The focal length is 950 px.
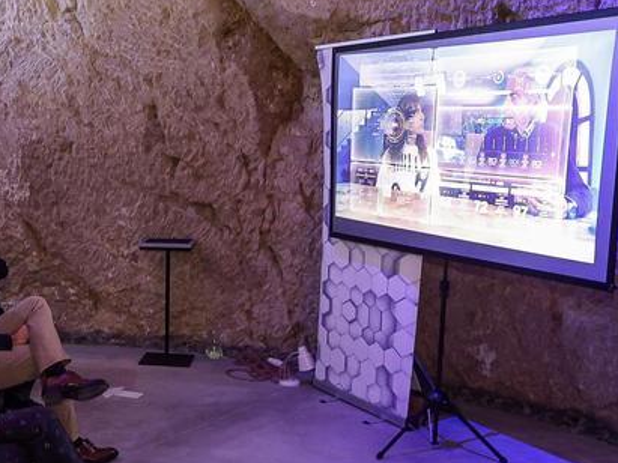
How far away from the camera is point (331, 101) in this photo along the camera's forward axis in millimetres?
5705

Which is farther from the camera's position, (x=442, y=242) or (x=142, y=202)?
(x=142, y=202)

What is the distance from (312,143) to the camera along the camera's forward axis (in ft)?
21.4

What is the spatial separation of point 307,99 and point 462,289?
160 cm

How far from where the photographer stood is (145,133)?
22.4 feet

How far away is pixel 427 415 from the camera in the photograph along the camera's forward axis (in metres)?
5.54

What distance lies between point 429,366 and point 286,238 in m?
1.32

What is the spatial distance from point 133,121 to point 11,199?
1164 millimetres

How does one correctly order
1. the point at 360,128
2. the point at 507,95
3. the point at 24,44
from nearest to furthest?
the point at 507,95 → the point at 360,128 → the point at 24,44

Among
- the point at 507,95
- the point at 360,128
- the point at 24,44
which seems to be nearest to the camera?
the point at 507,95

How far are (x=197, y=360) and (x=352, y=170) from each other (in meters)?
2.03

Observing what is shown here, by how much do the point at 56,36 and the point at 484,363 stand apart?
3608 millimetres

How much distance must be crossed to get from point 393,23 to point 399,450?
2398 mm

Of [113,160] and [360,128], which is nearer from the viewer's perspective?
[360,128]

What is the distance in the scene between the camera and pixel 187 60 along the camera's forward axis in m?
6.64

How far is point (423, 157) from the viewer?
16.8ft

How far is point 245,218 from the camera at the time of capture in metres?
6.85

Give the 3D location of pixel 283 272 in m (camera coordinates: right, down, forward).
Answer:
(-0.19, 0.29, 6.80)

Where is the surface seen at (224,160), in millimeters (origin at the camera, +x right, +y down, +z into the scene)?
(-597, -498, 6772)

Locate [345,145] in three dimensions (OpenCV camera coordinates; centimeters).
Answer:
(17, -48, 562)

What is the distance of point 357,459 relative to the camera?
494 centimetres

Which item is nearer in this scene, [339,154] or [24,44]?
[339,154]

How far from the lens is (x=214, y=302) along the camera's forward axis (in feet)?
23.1
